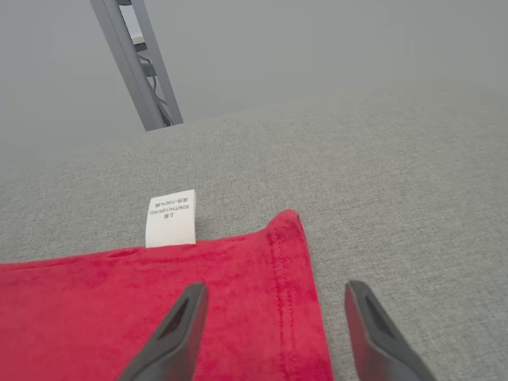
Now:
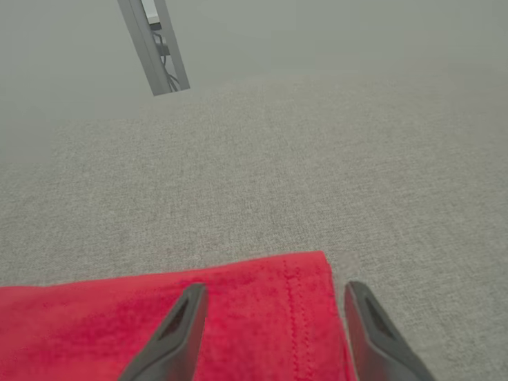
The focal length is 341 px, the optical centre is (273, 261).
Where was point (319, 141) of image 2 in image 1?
[318, 196]
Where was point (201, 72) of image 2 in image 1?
[190, 94]
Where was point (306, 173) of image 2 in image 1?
[305, 242]
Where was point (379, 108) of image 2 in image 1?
[386, 151]
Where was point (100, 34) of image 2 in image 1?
[82, 56]
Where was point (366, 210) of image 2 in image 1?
[380, 297]
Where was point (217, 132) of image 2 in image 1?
[201, 183]
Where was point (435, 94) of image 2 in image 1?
[448, 133]
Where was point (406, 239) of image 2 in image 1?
[434, 342]
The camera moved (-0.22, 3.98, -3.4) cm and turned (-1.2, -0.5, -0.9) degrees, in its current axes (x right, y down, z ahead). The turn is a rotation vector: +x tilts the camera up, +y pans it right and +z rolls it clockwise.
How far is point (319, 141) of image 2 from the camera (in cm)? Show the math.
Match in image 1: (318, 196)
Lens distortion: small
Corrected for the turn = (318, 196) rotated by (1.2, 0.5, 0.9) degrees = (322, 189)
Shift in y = 189 − 141 = 48 px
Pixels from centre = 189 − 261 = -72 px
Depth = (focal length × move down − pixels from centre × move ahead) / shift = (341 × 3.98 − (-72) × (-3.4)) / 48 = (1357.18 − 244.8) / 48 = 1112.38 / 48 = 23.2 cm
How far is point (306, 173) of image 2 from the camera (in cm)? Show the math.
Match in image 1: (305, 242)
Lens distortion: small
Corrected for the turn = (305, 242) rotated by (1.2, 0.5, 0.9) degrees = (308, 235)
Shift in y = 235 − 173 = 62 px
Pixels from centre = 235 − 261 = -26 px
Depth = (focal length × move down − pixels from centre × move ahead) / shift = (341 × 3.98 − (-26) × (-3.4)) / 62 = (1357.18 − 88.4) / 62 = 1268.78 / 62 = 20.5 cm
